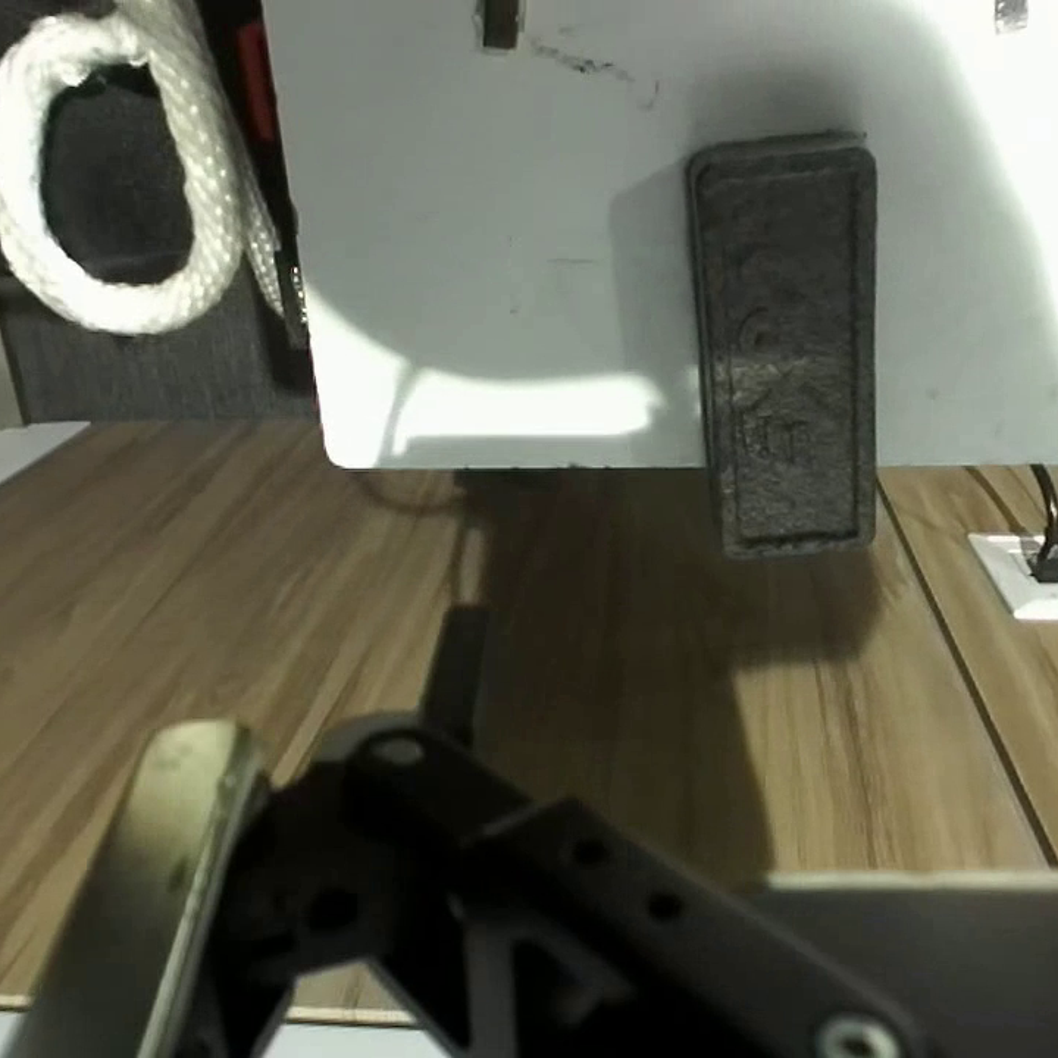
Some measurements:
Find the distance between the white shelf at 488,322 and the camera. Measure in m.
Its depth is about 0.350 metres.
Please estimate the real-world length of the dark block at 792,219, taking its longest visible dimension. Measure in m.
Estimated 0.130 metres.
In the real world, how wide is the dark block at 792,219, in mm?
I'd say 53 millimetres.
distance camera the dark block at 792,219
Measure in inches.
Maybe 12.1 inches.
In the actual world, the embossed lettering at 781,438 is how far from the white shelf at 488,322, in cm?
I get 10.2 centimetres.
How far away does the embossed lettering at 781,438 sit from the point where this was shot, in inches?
Roughly 13.5 inches.
